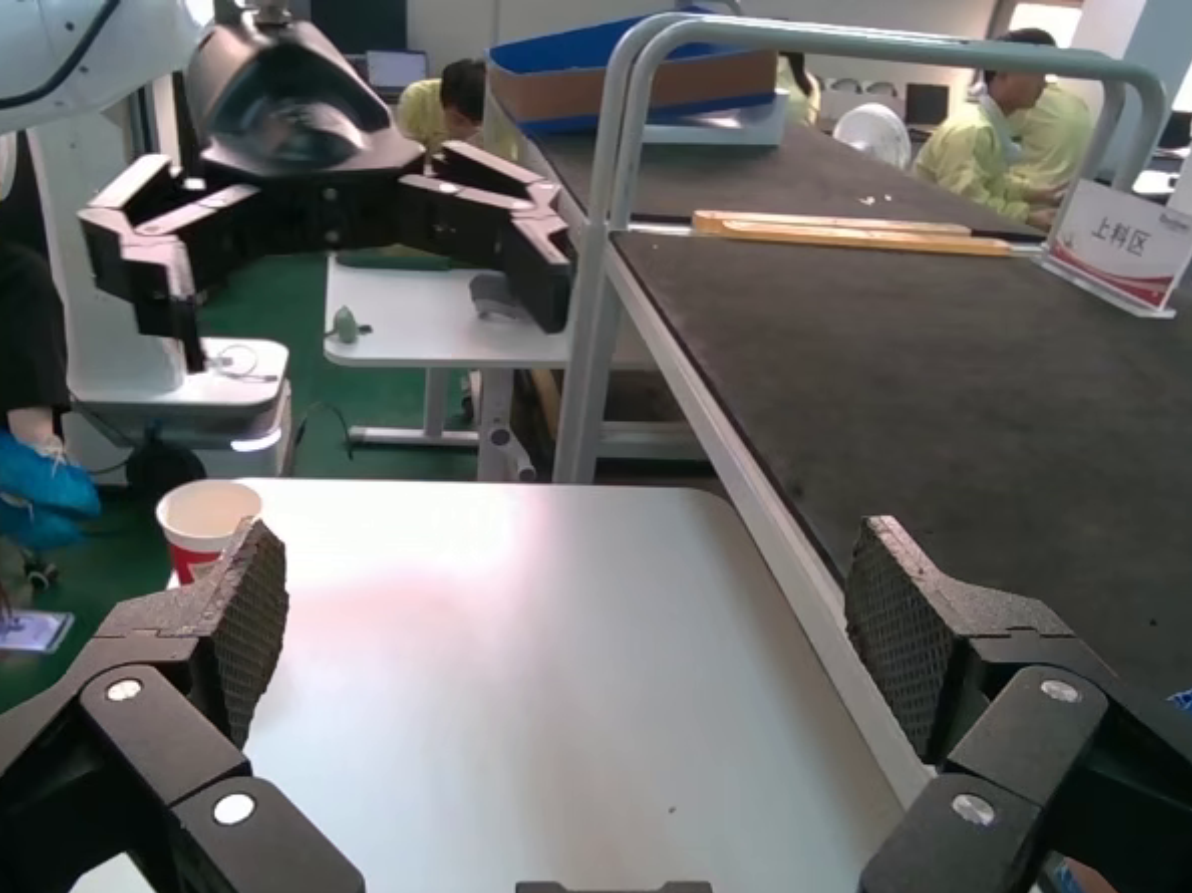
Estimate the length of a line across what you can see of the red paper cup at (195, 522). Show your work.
Real size: about 7.7 cm
Edges: (171, 553), (229, 482)
Size in pixels = sqrt((229 - 171)^2 + (553 - 482)^2) = 92 px
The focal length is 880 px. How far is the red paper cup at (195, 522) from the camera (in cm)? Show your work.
Depth = focal length * real size / size in pixels = 880 * 7.7 / 92 = 73.7 cm
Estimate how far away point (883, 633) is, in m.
0.136
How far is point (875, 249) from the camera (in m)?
1.052
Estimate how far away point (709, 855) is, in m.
0.573
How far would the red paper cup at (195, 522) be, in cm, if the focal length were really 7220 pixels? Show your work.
Depth = focal length * real size / size in pixels = 7220 * 7.7 / 92 = 604.3 cm
